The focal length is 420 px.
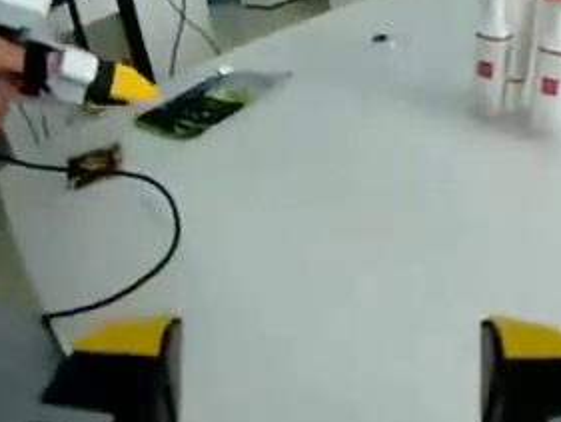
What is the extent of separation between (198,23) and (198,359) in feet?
6.728

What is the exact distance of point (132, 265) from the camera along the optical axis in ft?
0.913

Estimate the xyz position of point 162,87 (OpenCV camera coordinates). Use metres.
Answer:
(-0.158, -0.157, 0.519)

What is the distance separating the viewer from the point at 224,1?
395.4 centimetres

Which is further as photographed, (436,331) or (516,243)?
(516,243)

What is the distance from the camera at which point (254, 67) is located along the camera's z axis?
1.696 ft

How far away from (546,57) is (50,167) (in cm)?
48.3

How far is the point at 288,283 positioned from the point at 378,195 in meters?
0.095

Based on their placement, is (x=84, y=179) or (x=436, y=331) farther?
(x=84, y=179)

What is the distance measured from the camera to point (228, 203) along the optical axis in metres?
0.313

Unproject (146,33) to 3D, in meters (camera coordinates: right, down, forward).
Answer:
(-0.660, -0.818, 1.801)

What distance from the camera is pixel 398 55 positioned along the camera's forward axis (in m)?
0.481

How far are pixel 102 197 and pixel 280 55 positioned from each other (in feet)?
1.052

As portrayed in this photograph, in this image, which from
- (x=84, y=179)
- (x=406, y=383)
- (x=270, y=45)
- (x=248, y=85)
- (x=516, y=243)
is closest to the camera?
(x=406, y=383)

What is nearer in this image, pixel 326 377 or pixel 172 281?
pixel 326 377

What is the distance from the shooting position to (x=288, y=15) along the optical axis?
3285mm

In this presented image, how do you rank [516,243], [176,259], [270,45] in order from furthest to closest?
[270,45] → [176,259] → [516,243]

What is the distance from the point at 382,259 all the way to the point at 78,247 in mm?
223

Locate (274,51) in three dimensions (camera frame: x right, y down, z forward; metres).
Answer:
(-0.011, -0.221, 0.553)

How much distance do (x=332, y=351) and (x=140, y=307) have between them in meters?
0.120

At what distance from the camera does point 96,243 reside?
301 millimetres

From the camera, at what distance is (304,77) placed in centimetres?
46.8

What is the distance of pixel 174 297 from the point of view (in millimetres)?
252
